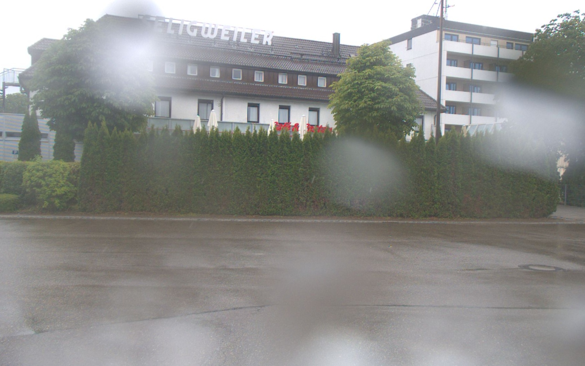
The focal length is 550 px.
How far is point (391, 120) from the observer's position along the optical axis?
884 inches

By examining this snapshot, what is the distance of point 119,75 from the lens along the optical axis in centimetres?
2278

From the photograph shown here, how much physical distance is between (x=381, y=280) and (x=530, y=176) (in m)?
14.1

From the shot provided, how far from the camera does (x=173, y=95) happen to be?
40.6 metres

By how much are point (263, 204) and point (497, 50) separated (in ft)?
199

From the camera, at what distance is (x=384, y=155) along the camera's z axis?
19.9 metres

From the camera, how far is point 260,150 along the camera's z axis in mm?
19662

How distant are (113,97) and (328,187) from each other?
1004 cm

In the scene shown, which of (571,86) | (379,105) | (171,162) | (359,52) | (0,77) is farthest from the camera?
(0,77)

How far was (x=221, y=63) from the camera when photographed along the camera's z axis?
42.1 m

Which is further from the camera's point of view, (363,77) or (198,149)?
(363,77)

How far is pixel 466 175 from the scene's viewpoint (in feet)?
65.9

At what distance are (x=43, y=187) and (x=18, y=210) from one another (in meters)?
1.65

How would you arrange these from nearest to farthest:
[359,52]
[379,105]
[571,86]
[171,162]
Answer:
[171,162] < [379,105] < [359,52] < [571,86]

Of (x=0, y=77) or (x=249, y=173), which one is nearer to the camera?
(x=249, y=173)

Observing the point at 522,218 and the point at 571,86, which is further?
the point at 571,86

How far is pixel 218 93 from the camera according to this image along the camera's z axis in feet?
136

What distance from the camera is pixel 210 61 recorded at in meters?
42.2

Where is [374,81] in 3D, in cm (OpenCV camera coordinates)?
(330, -388, 2226)

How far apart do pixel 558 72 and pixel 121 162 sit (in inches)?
761

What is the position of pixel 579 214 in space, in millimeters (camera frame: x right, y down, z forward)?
(11234, 1187, 21791)

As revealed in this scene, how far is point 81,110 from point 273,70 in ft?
75.0

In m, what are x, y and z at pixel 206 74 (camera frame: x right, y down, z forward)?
(-6.54, -7.84, 41.90)
